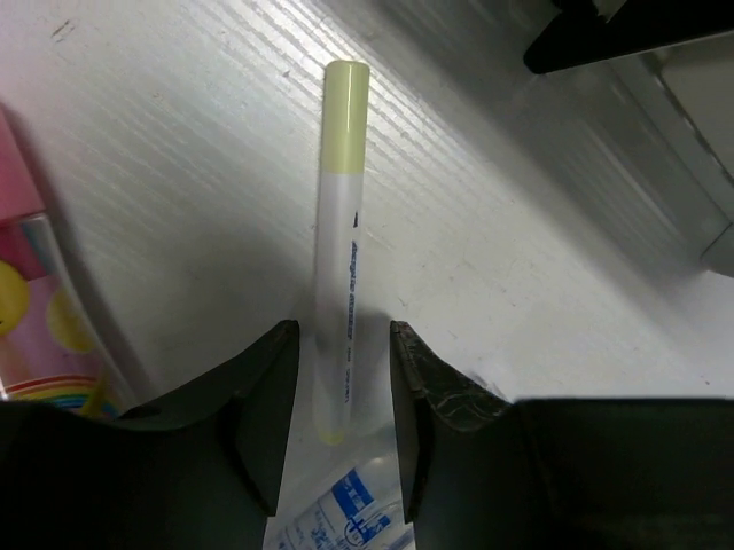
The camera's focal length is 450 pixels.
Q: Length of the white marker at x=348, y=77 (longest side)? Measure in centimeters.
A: 12.7
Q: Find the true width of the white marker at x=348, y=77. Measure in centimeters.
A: 1.4
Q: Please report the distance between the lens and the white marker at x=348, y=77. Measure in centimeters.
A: 12.8
